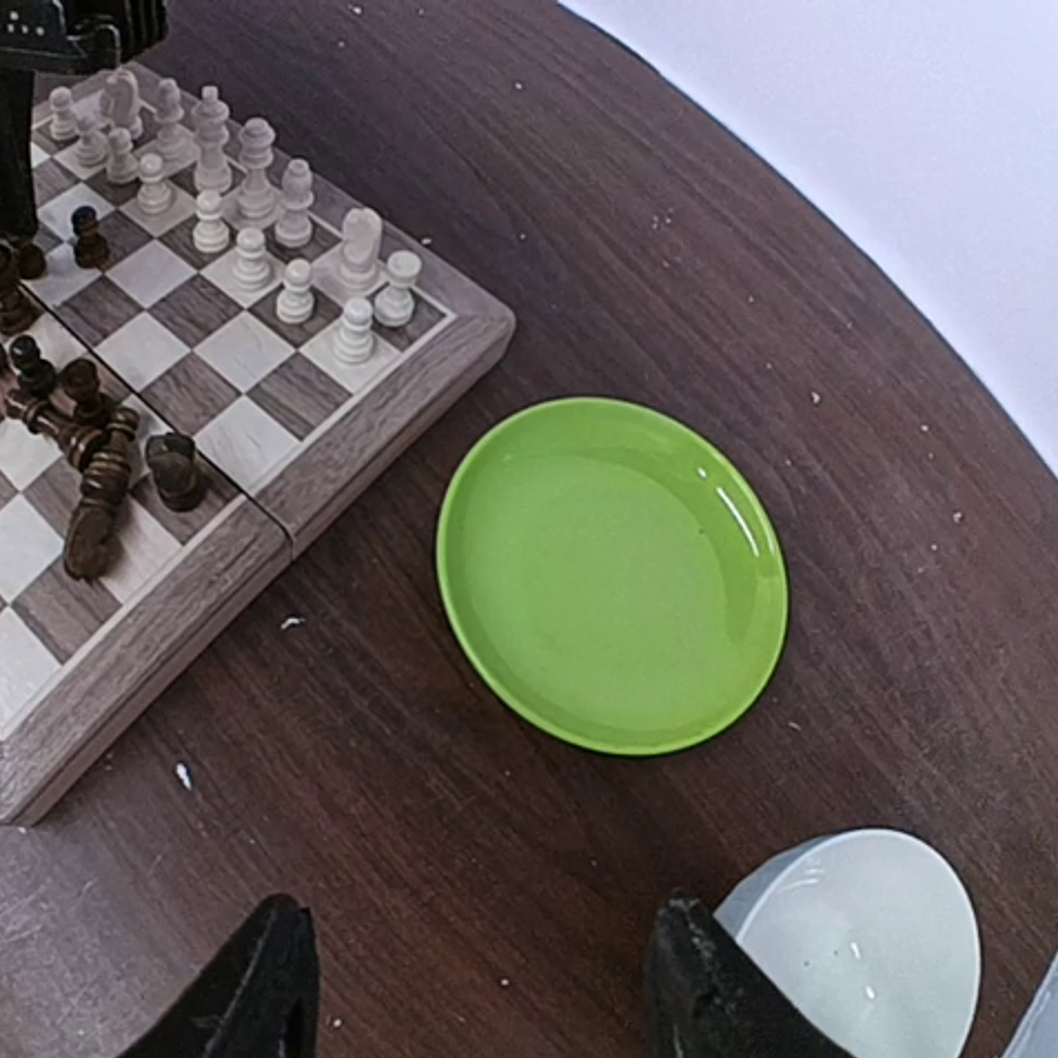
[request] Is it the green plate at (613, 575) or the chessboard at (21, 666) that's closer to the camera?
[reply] It's the chessboard.
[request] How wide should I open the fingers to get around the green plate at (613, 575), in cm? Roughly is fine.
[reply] Something like 15 cm.
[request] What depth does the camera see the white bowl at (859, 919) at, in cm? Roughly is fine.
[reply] Looks like 23 cm.
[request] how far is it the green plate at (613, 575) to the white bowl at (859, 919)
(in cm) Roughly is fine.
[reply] Looks like 17 cm.
